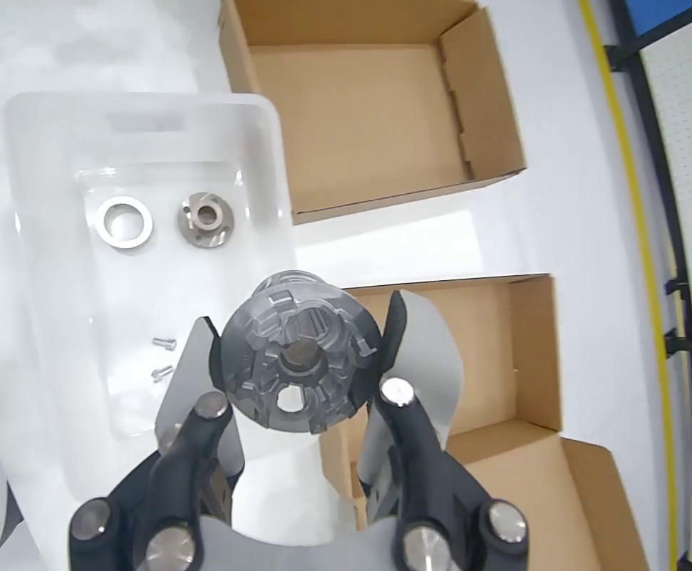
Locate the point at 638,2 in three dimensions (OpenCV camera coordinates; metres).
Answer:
(1.257, -1.209, 1.475)

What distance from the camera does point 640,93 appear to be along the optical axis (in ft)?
5.16

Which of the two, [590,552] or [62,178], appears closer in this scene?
[62,178]

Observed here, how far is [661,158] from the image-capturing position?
154.0 centimetres

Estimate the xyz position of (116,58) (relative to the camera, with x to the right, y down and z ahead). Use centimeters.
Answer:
(-23.1, -22.9, 32.0)

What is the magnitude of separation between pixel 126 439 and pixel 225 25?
1.390 feet

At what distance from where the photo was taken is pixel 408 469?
0.07m

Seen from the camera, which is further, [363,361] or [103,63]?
[103,63]

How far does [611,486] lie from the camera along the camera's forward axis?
1.359 ft

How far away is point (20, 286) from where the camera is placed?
275 mm

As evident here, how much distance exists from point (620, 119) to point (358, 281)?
183.6 cm

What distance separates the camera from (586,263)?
4.753 ft

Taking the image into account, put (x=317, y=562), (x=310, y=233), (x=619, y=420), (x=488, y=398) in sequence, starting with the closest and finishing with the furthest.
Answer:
(x=317, y=562), (x=310, y=233), (x=488, y=398), (x=619, y=420)

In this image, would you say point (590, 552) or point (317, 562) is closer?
point (317, 562)

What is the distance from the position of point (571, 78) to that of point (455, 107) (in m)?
1.44

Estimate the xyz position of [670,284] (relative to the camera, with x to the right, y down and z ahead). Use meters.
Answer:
(1.437, -0.001, 1.595)

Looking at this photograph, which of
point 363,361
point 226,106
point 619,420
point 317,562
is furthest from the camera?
point 619,420

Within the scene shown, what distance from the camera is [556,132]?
1.43 m

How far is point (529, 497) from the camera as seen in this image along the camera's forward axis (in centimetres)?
41.1

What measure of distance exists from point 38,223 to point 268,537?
0.38m

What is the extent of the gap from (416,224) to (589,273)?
1319 mm

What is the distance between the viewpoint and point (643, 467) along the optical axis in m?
1.53

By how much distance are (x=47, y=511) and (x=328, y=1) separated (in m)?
0.58
